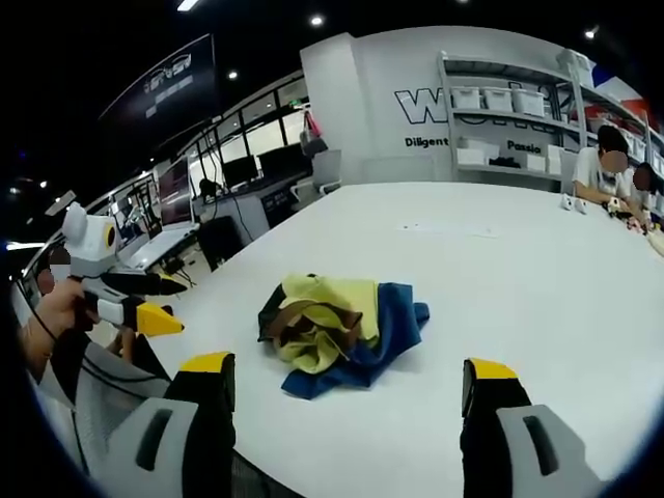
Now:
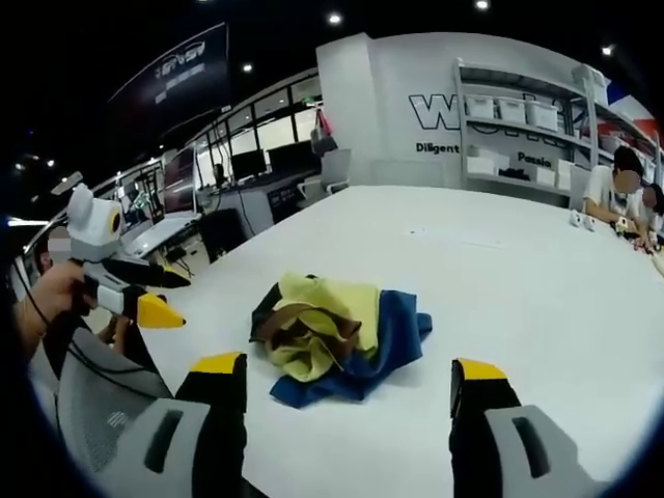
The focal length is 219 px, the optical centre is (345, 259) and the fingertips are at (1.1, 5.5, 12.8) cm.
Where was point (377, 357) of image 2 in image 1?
[379, 345]
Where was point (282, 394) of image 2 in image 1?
[293, 388]
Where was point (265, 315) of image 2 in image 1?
[271, 315]
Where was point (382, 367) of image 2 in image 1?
[384, 354]
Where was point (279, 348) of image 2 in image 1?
[287, 344]
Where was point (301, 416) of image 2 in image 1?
[312, 407]
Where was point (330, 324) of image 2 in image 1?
[333, 317]
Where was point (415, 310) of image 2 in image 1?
[412, 300]
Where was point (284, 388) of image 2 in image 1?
[295, 381]
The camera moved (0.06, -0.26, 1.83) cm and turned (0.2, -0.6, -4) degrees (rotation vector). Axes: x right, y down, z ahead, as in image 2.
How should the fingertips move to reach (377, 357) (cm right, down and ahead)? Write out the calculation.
Match in image 1: (379, 345)
Lens distortion: small
With the camera's turn undone = (379, 345) rotated by (-0.2, 0.6, 4) degrees = (375, 348)
Shift in y = 348 - 357 = -9 px, too small to triangulate
Depth ≈ 21.1 cm
Right of the camera ≈ 3.4 cm
Down from the camera ≈ 10.2 cm
Offset = (right, down, depth) - fingertips = (3.4, 10.2, 21.1) - (1.1, 5.5, 12.8) = (2.3, 4.7, 8.3) cm
Would closing now pinch that exact spot? no
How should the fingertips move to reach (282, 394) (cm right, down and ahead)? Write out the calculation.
Match in image 1: (293, 388)
Lens distortion: too large to triangulate
Depth ≈ 20.9 cm
Right of the camera ≈ -7.2 cm
Down from the camera ≈ 15.4 cm
Offset = (right, down, depth) - fingertips = (-7.2, 15.4, 20.9) - (1.1, 5.5, 12.8) = (-8.3, 9.9, 8.1) cm
Would closing now pinch that exact spot? no
